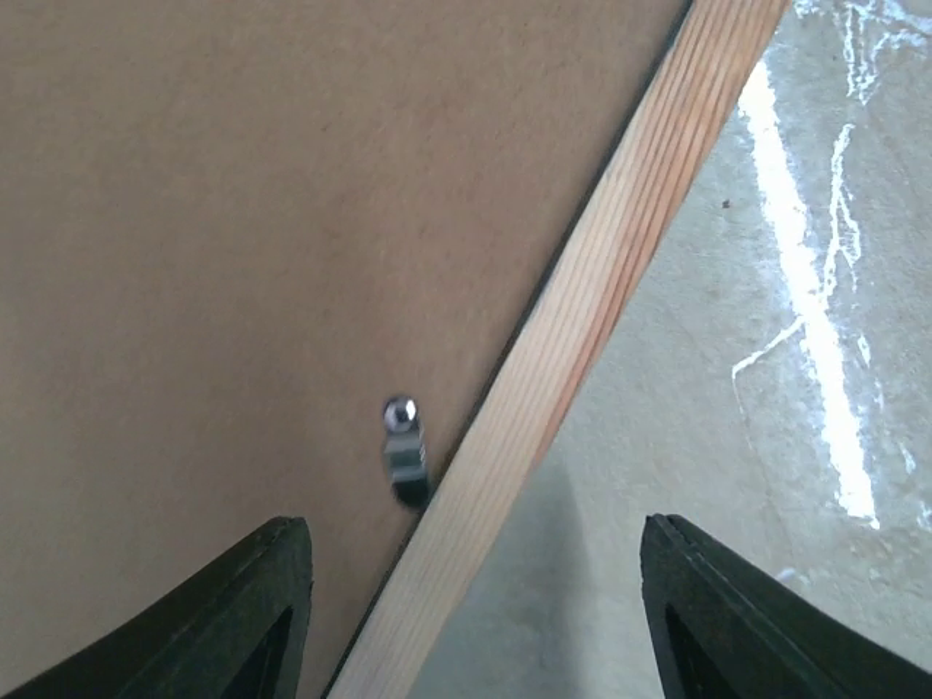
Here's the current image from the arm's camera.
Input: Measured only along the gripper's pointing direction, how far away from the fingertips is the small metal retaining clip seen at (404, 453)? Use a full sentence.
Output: The gripper's remaining advance to be level with the small metal retaining clip seen at (404, 453) is 3.4 cm.
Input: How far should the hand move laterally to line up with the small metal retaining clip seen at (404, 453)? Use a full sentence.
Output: The left/right gap between the gripper fingers and the small metal retaining clip seen at (404, 453) measures 1.6 cm to the left.
